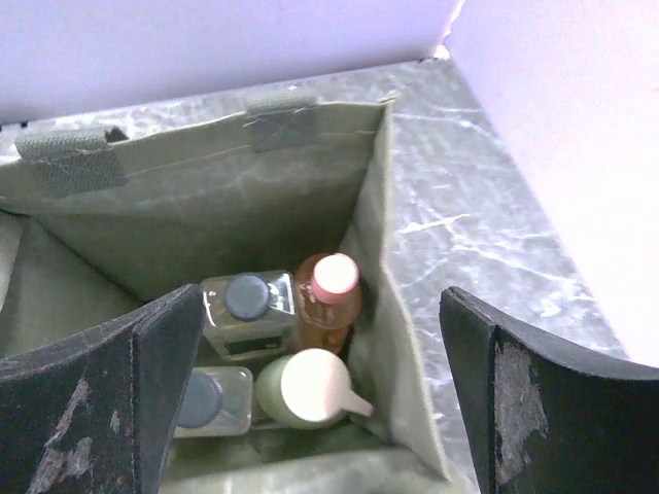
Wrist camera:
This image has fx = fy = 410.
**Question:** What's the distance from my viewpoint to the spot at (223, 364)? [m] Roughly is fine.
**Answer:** Close to 0.44 meters.

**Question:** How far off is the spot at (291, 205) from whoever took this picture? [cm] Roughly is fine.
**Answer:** About 32 centimeters from the camera.

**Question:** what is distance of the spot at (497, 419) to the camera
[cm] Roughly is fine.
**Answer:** It's roughly 10 centimeters from the lens.

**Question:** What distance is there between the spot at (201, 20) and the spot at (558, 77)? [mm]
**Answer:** Close to 466 millimeters.

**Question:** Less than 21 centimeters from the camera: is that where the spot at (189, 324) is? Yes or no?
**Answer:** yes

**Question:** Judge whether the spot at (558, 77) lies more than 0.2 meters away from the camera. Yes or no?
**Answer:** yes

